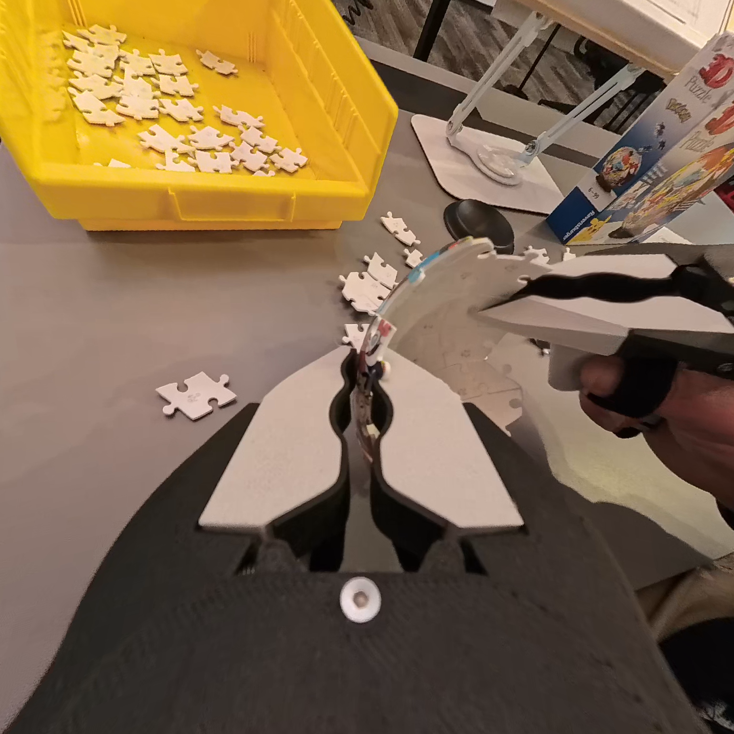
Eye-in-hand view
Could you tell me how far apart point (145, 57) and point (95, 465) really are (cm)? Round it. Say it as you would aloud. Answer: thirty-nine centimetres
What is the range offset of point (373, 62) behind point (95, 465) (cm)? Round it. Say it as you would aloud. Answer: thirty-four centimetres
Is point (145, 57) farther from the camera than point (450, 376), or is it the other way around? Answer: point (145, 57)
